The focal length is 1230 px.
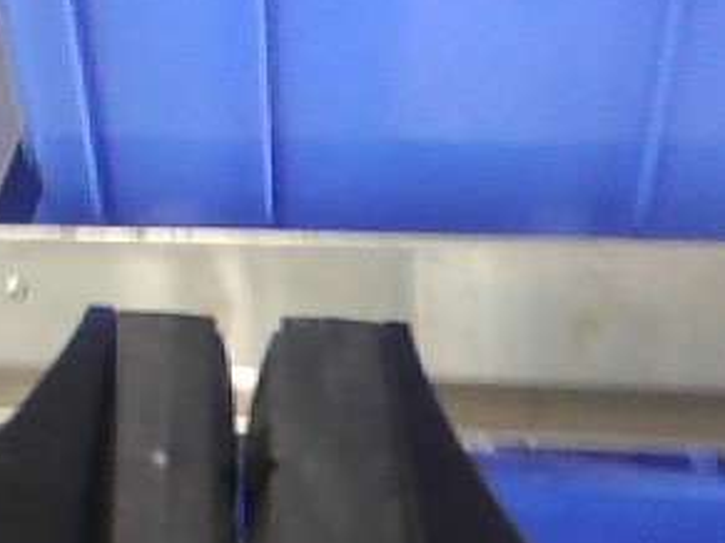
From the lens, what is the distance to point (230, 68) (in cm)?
42.7

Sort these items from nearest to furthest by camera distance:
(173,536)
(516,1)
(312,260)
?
(173,536) → (516,1) → (312,260)

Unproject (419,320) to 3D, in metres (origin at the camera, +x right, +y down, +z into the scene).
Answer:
(0.021, 0.018, 0.471)

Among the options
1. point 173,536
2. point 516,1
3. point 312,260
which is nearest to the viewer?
point 173,536

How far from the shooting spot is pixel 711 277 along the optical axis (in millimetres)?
457

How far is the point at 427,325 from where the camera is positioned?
0.472 metres

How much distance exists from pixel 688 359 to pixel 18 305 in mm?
247

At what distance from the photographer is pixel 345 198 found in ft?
1.524

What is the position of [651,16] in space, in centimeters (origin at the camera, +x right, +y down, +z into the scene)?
(9.5, -8.5, 41.7)

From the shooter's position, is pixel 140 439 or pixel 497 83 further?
pixel 497 83

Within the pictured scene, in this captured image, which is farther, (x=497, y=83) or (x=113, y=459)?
(x=497, y=83)

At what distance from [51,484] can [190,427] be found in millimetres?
16

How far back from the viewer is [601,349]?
1.564 ft

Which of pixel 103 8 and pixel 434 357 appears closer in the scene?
pixel 103 8

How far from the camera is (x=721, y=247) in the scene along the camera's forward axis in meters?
0.452

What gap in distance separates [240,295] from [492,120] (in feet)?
0.360

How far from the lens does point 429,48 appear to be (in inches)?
16.55

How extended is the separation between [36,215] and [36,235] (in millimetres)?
47

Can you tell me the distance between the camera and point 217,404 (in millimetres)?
103

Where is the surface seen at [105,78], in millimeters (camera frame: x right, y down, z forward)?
(-91, -69, 430)

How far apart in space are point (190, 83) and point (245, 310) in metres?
0.086

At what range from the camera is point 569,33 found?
418mm
